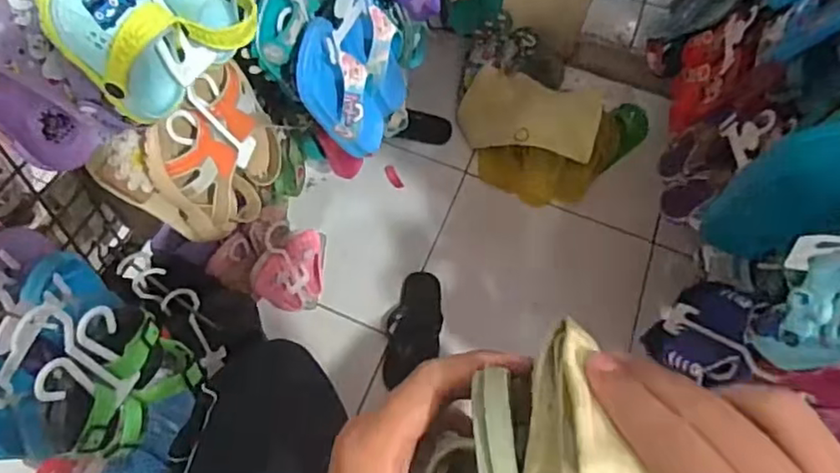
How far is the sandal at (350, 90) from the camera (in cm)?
76.2
